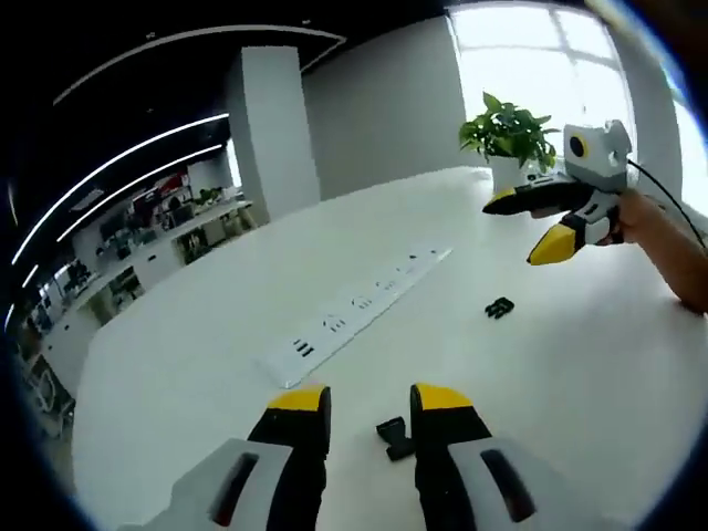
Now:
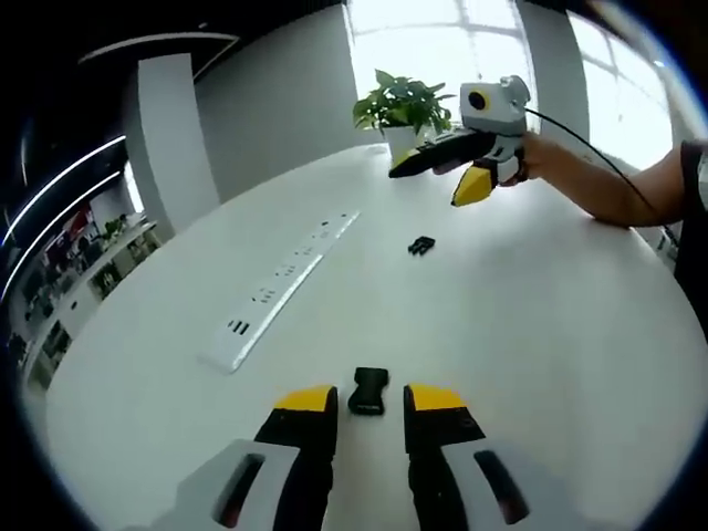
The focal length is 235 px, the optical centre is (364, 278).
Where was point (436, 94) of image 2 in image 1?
[542, 127]
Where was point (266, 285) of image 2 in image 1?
[338, 312]
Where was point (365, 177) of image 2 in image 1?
[464, 205]
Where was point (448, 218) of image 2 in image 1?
[533, 275]
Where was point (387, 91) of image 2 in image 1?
[494, 116]
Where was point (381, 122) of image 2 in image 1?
[486, 148]
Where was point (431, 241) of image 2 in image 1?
[511, 305]
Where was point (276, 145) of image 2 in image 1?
[381, 151]
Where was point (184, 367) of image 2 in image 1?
[242, 366]
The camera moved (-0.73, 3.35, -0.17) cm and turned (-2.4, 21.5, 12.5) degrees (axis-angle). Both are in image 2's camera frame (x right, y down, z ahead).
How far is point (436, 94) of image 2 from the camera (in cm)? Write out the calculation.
Match in image 1: (542, 127)
Lens distortion: too large to triangulate
Estimated depth ≈ 62.3 cm
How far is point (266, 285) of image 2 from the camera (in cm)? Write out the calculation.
Match in image 1: (338, 312)
Lens distortion: too large to triangulate
Estimated depth ≈ 23.0 cm
